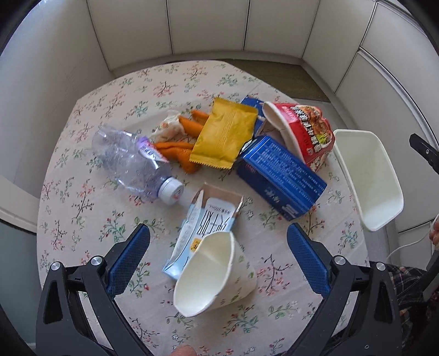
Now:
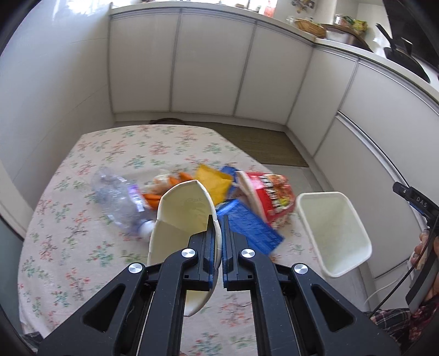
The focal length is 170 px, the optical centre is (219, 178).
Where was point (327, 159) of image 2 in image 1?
[351, 95]
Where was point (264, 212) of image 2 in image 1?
[301, 151]
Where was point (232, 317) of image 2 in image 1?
[271, 284]
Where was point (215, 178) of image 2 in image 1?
[236, 112]
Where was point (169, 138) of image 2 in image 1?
[175, 77]
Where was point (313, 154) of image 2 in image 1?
[335, 89]
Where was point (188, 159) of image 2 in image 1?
[201, 95]
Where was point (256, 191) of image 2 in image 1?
[290, 125]
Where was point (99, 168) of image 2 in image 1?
[98, 128]
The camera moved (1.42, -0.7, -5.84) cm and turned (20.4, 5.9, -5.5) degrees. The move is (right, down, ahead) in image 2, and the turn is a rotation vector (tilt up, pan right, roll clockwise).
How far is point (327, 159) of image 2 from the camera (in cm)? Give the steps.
In image 1: (351, 95)
Lens distortion: too large to triangulate
Depth by eye ≈ 73.8 cm
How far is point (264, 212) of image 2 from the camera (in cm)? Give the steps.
In image 1: (301, 151)
Lens distortion: too large to triangulate
Depth by eye ≈ 27.7 cm
